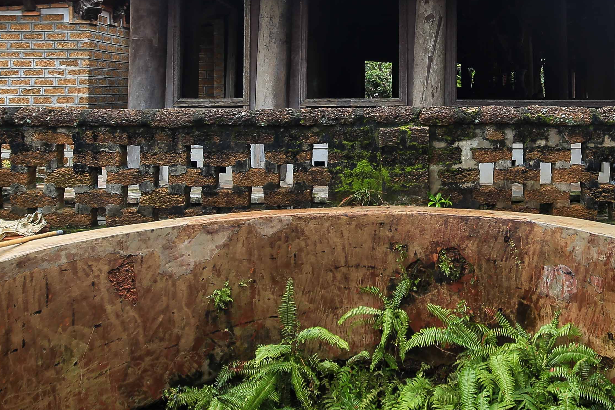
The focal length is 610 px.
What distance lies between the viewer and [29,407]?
2.93m

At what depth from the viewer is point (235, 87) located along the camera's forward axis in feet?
40.4

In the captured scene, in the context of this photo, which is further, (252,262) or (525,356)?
(252,262)

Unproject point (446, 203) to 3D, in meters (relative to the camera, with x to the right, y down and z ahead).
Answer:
(1.01, -0.02, 4.26)

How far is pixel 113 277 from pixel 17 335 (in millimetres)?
451

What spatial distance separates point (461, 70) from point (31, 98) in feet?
33.0

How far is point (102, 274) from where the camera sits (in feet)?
10.2

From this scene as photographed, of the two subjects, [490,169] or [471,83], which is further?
[471,83]

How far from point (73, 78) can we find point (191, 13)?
3.84 m

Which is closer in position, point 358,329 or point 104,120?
point 358,329

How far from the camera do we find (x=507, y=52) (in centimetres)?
1355

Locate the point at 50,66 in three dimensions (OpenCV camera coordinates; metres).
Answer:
(-4.34, -2.49, 11.53)

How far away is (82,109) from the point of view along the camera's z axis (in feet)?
15.4

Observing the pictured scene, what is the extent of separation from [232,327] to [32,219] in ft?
6.65

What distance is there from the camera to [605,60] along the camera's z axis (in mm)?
9532

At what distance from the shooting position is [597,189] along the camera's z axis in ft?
13.7

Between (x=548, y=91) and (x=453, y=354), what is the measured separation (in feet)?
36.7

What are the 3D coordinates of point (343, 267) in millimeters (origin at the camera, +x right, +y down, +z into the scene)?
(230, 349, 3557)

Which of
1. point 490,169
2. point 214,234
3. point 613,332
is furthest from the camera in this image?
point 490,169

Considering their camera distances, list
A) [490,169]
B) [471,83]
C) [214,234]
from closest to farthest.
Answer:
1. [214,234]
2. [490,169]
3. [471,83]

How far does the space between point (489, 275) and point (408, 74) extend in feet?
14.8

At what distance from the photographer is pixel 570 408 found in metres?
2.24

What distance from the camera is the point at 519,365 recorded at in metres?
2.70
